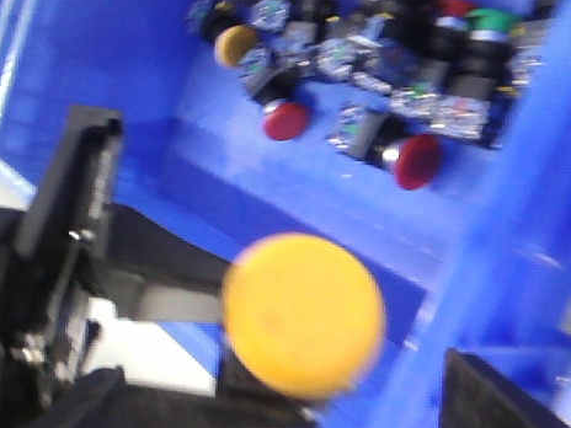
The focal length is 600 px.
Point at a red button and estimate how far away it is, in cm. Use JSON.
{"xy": [284, 123], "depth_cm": 46.5}
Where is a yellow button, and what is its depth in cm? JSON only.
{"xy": [304, 311], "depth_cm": 14.8}
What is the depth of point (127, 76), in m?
0.548
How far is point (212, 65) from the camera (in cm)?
56.3
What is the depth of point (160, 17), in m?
0.551
